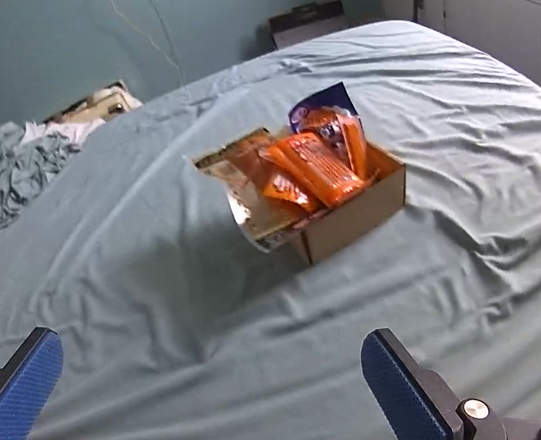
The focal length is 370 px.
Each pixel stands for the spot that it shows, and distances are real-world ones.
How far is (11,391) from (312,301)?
38.3cm

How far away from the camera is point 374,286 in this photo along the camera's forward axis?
1.394 ft

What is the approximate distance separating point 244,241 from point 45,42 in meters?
1.71

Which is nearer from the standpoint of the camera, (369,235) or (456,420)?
(456,420)

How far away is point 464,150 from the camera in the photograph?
0.55 m

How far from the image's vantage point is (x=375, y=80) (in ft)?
2.55

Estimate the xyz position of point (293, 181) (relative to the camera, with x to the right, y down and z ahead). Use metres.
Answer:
(0.028, -0.047, 0.445)

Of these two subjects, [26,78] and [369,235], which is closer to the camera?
[369,235]

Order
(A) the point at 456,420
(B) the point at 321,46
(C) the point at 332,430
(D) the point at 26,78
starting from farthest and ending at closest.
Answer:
(D) the point at 26,78 > (B) the point at 321,46 > (C) the point at 332,430 > (A) the point at 456,420

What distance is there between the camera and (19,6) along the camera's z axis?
1277mm

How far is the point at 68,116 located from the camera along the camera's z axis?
4.744 ft

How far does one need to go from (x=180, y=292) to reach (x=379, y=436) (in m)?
0.32

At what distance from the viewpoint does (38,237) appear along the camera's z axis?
67.4cm

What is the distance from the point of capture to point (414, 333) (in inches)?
14.53

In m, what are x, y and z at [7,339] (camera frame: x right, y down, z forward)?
(-0.442, 0.209, 0.479)

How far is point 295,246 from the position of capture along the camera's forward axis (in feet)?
1.57

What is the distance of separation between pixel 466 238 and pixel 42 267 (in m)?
0.72

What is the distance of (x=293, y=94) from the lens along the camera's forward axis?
82.3 cm

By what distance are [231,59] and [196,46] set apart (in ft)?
0.67

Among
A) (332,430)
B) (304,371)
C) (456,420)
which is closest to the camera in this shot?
(456,420)

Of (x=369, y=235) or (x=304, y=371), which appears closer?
(x=304, y=371)

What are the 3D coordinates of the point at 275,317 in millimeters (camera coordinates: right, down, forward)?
(8, 116, 424)

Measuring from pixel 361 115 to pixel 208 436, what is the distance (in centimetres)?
61.3
